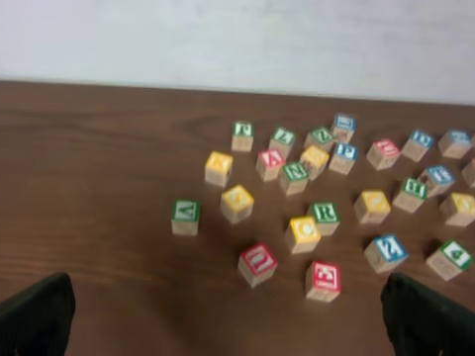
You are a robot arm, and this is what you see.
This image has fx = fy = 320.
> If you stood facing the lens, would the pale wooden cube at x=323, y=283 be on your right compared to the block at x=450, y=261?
yes
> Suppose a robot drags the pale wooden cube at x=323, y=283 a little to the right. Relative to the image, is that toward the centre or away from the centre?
away from the centre
